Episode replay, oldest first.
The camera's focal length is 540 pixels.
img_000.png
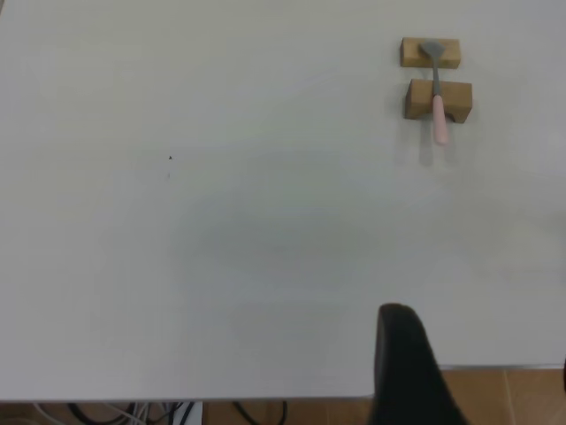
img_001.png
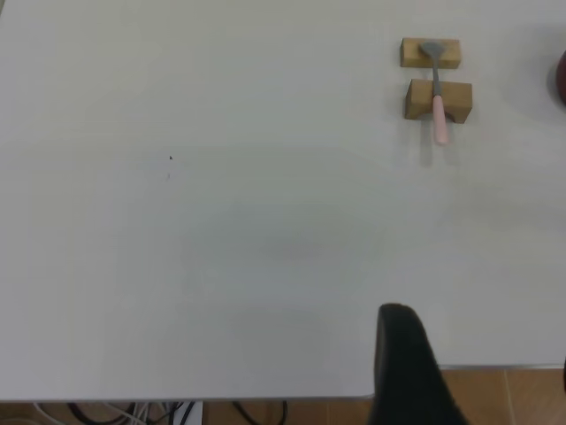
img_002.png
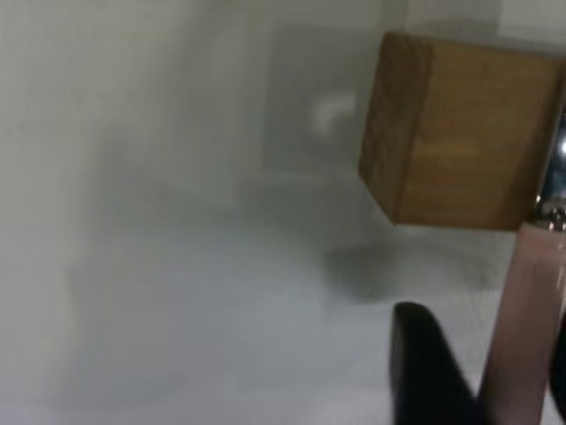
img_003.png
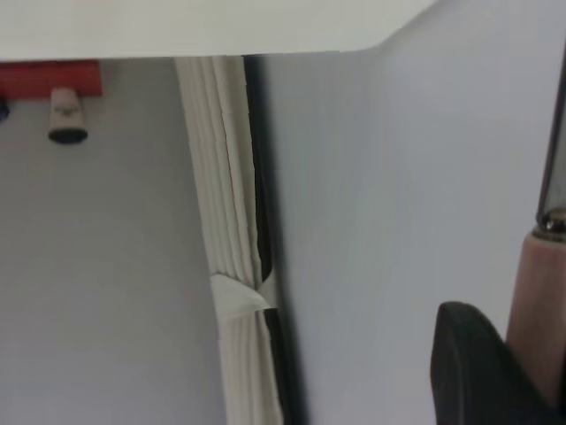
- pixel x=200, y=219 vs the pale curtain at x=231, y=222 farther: pixel x=200, y=219
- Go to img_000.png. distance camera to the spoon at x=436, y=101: 543 millimetres
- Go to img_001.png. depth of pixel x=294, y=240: 517 millimetres
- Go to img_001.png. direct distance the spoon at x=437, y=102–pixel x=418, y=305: 203 millimetres
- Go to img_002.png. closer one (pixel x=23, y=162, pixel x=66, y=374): pixel x=23, y=162
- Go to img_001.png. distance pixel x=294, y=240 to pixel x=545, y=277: 231 millimetres
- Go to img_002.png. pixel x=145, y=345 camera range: 155 millimetres
